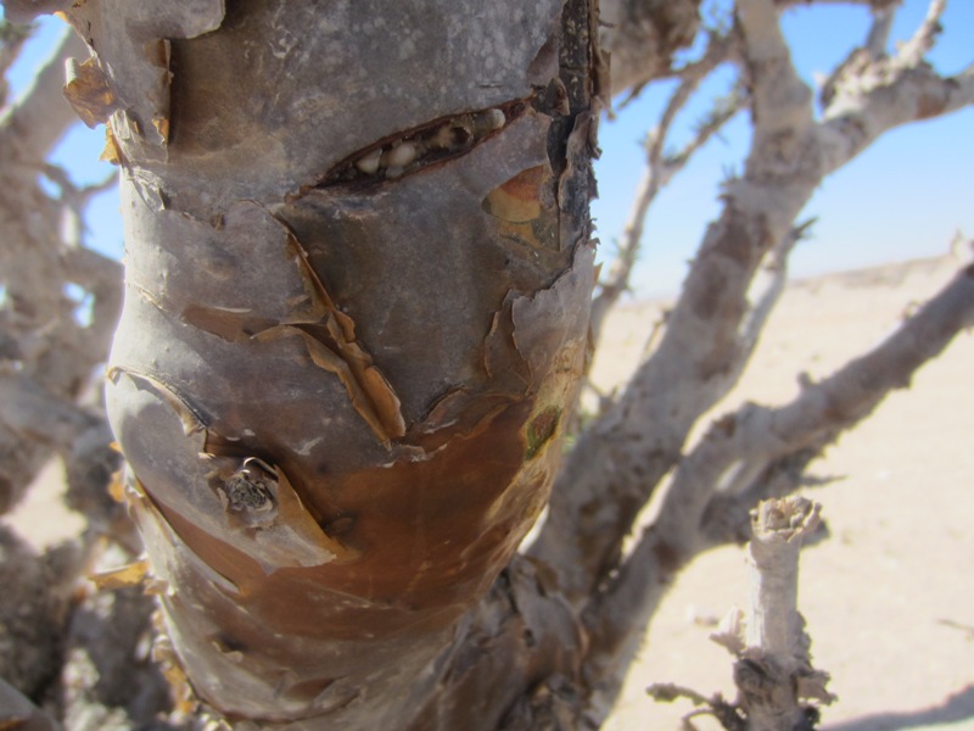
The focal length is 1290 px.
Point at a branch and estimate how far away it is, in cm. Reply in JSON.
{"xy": [664, 172], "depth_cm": 67.4}
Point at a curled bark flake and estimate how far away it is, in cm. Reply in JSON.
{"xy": [89, 91], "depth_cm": 25.7}
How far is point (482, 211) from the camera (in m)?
0.260
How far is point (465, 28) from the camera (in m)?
0.254
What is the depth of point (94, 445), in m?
0.417
